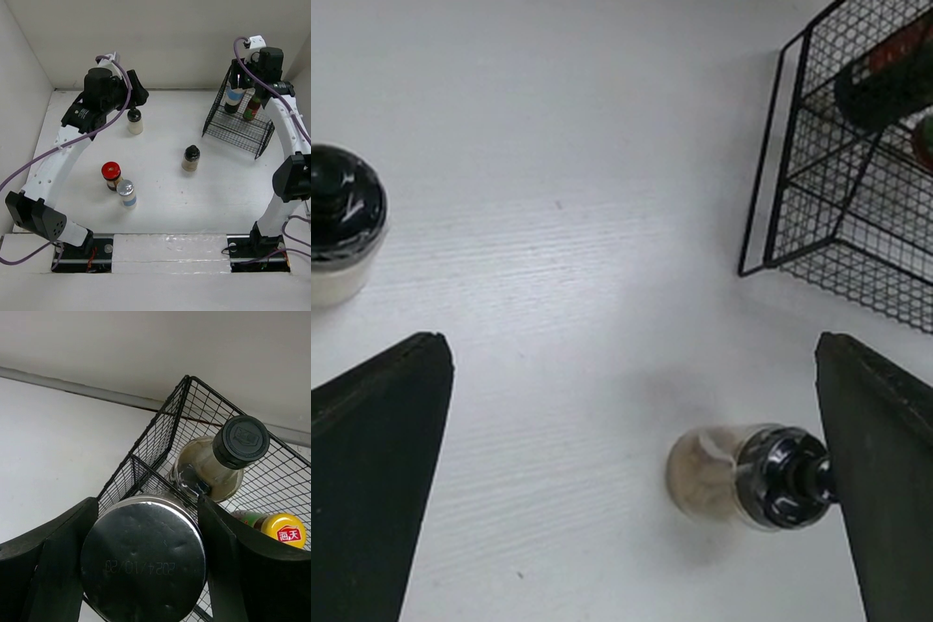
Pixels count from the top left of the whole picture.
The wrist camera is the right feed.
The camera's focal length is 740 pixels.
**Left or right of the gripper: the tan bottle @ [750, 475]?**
right

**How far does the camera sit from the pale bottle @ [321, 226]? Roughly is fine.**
33 centimeters

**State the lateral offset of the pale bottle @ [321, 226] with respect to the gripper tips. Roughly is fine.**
left 15 centimeters

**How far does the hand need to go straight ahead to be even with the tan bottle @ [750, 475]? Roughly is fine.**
9 centimeters

